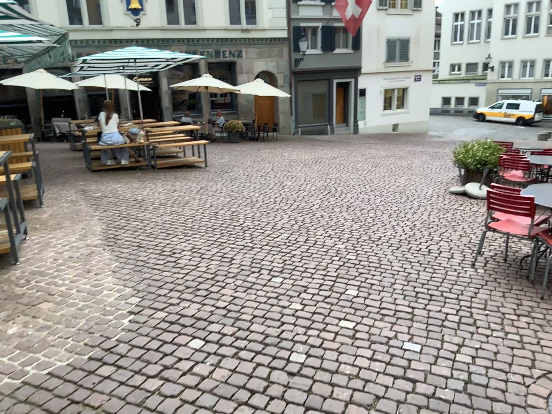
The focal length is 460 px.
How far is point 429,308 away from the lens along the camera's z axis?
3.46 metres

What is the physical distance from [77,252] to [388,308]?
300cm

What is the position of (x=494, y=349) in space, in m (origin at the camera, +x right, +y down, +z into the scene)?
(1.40, 0.89, 2.88)

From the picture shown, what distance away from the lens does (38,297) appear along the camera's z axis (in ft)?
11.4

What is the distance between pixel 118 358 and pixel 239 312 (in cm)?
93

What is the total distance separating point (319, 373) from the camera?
8.40 feet

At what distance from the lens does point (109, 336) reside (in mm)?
2893

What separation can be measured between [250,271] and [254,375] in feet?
5.49

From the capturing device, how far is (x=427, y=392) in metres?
2.41

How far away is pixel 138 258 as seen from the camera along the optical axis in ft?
14.3

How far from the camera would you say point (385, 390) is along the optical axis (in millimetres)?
2422

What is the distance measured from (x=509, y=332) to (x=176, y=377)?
2.23m

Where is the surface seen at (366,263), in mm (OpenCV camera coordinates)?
(927, 544, 4457)

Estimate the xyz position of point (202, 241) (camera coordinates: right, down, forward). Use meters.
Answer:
(-0.74, 0.37, 4.94)

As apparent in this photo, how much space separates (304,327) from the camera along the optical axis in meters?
3.10

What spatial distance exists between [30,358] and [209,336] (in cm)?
104

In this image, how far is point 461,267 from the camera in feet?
14.3

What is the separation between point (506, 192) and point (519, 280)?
2.67 feet
